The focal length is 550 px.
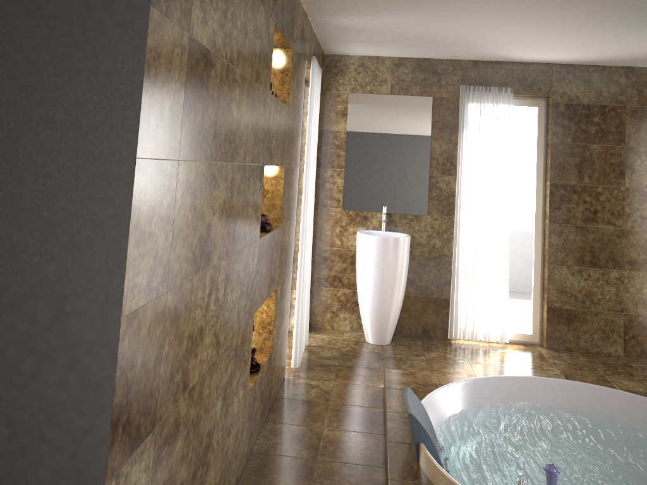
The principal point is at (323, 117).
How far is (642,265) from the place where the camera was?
15.4 feet

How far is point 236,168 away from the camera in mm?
2148

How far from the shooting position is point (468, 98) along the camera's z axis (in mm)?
4955

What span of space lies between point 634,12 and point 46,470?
3.61m

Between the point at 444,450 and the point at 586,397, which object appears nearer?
the point at 444,450

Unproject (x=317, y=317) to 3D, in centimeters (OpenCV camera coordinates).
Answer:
(-5, 181, 490)

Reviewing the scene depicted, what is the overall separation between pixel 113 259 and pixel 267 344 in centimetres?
218

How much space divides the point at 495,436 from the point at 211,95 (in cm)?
242

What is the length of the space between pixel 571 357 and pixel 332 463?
2.74m

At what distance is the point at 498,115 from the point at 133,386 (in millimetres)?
4197

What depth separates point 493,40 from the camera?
4.23 m

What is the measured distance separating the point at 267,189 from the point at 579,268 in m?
3.07

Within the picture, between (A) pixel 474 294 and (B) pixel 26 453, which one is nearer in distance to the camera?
(B) pixel 26 453

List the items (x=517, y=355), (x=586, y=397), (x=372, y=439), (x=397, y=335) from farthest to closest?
(x=397, y=335)
(x=517, y=355)
(x=586, y=397)
(x=372, y=439)

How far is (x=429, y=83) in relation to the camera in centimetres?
501

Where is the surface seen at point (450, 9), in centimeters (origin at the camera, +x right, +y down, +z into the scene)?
(82, -69, 352)

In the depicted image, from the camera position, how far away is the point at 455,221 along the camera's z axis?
483 centimetres

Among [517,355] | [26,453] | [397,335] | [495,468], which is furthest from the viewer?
[397,335]

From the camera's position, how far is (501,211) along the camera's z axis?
4835 millimetres

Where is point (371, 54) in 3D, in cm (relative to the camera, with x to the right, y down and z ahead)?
(44, -58, 504)

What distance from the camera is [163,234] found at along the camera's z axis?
4.72 ft

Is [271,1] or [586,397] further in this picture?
[586,397]

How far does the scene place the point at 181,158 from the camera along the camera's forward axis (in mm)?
1541
